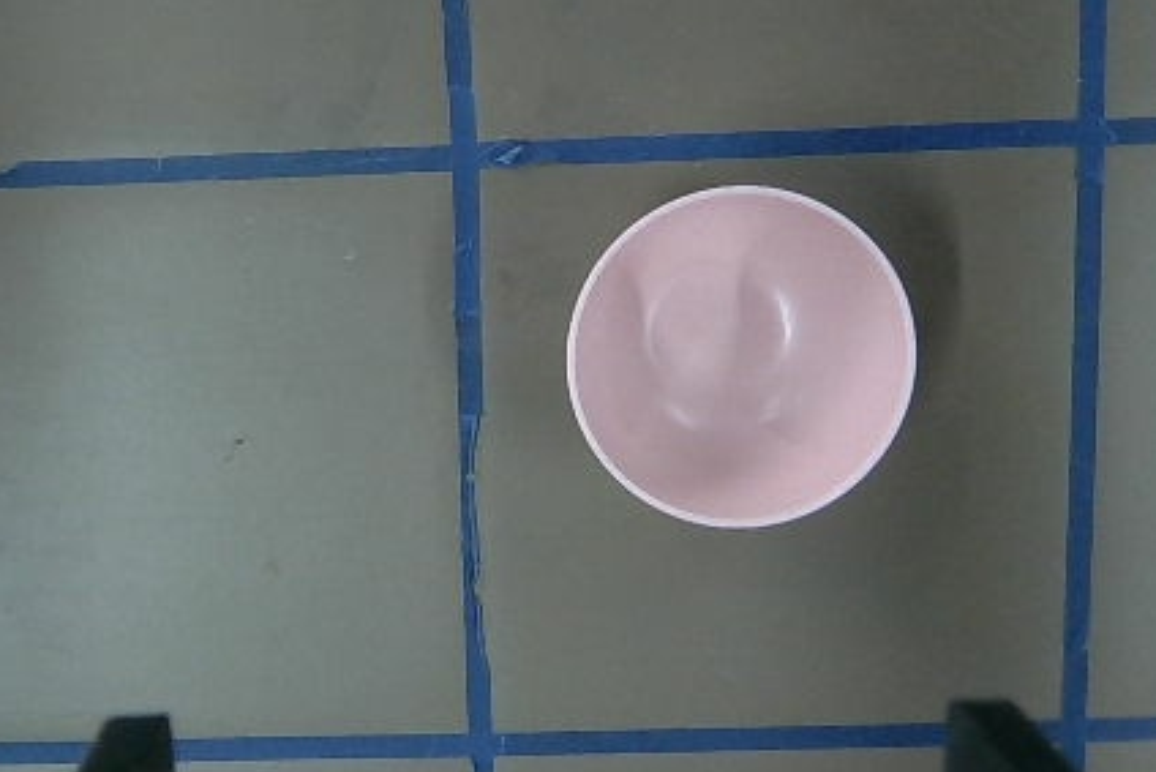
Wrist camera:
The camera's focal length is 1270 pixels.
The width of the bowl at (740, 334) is 12 cm.
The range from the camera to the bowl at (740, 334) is 48 cm.
